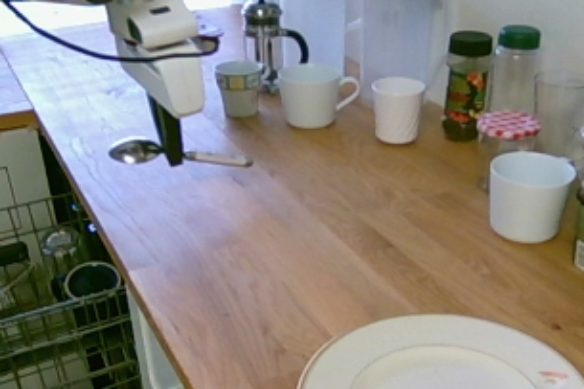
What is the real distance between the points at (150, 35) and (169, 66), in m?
0.036
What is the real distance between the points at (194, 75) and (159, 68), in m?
0.038
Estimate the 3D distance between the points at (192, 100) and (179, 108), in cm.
1.7
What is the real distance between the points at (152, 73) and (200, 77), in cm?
7.3
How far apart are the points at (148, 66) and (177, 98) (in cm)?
7.8
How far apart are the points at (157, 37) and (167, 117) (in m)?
0.135
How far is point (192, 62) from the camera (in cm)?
79.8
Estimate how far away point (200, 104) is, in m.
0.820
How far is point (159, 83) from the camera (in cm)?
82.8
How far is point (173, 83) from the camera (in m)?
0.795
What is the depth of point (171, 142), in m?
0.920
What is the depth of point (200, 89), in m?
0.813
